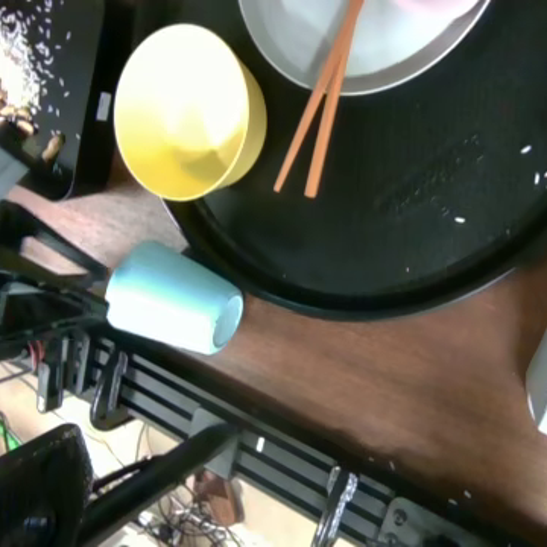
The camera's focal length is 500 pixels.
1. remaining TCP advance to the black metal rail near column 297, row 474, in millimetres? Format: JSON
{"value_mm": 210}
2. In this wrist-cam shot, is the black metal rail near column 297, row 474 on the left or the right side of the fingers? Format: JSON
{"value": "left"}
